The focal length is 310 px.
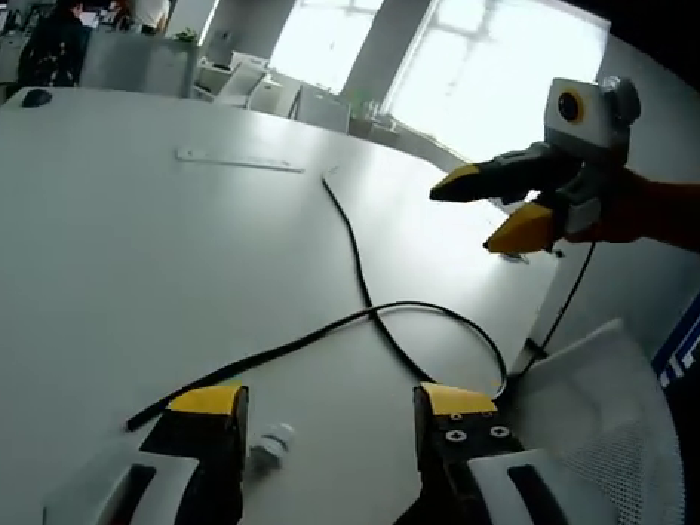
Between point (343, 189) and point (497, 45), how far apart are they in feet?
8.589

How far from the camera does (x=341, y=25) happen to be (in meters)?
3.278

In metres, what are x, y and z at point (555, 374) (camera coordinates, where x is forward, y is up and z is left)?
(0.332, -0.151, -0.273)

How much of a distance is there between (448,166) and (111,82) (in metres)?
2.497

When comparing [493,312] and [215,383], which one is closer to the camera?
[215,383]

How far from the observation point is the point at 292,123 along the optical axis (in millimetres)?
1200

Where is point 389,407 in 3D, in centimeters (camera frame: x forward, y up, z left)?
(25.9, -12.9, -3.6)

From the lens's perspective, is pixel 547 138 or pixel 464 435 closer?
pixel 464 435

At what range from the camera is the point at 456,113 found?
250.4cm

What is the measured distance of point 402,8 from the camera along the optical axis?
8.620 ft

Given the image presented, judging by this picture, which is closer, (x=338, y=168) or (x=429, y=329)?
(x=429, y=329)

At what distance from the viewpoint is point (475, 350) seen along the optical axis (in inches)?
15.51

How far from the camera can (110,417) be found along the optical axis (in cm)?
13.6

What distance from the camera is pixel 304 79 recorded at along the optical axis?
12.484ft

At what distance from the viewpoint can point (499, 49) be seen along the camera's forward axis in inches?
82.29

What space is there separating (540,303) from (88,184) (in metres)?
0.950

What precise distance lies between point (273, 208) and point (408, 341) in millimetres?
287
